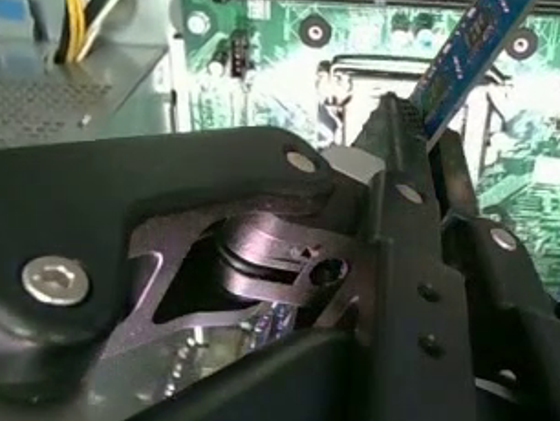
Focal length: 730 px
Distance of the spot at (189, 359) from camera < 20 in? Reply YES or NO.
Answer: YES.
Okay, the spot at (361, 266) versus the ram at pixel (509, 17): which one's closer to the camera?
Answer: The spot at (361, 266).
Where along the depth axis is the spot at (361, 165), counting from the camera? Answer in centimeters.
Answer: 13.6 cm.
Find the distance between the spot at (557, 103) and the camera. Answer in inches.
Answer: 10.4 in.
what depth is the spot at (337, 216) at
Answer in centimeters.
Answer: 12.1 cm.
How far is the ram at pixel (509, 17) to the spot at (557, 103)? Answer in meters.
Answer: 0.132 m.
